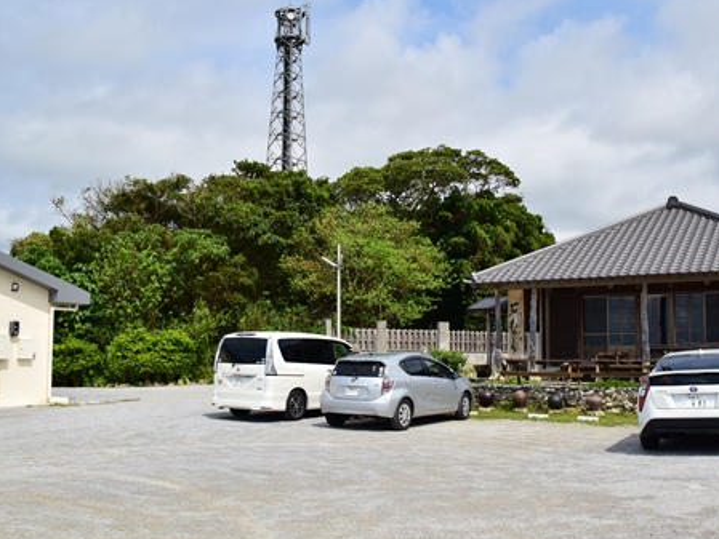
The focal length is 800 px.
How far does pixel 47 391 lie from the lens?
22445mm

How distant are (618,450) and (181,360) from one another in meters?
21.0

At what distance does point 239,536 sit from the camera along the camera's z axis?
689cm

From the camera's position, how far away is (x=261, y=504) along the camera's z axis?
27.1ft

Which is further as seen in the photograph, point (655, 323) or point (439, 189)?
point (439, 189)

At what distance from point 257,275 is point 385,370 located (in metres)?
25.1

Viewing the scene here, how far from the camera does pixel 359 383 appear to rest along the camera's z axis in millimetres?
15511

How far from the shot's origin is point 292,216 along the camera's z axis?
1622 inches

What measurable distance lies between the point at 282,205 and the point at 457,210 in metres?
10.4

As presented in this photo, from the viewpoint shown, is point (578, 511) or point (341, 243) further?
point (341, 243)

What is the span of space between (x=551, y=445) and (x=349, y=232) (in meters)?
28.0

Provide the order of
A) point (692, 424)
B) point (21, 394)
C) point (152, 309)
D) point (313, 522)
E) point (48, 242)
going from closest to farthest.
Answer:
point (313, 522) < point (692, 424) < point (21, 394) < point (152, 309) < point (48, 242)

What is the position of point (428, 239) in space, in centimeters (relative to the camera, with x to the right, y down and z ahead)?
(370, -163, 4315)

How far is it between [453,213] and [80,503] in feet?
128

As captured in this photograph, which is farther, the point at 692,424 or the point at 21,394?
the point at 21,394

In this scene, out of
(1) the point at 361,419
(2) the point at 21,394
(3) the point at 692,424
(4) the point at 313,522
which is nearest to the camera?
(4) the point at 313,522

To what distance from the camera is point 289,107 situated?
61.6m

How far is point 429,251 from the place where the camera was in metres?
41.7

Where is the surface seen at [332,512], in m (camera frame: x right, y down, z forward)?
(-0.27, 2.40, 7.84)

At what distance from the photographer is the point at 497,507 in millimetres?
8042

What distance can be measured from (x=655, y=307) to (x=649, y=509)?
56.8ft

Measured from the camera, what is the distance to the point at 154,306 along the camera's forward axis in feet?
113

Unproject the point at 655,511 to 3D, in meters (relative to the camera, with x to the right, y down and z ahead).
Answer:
(2.94, 2.40, 7.84)
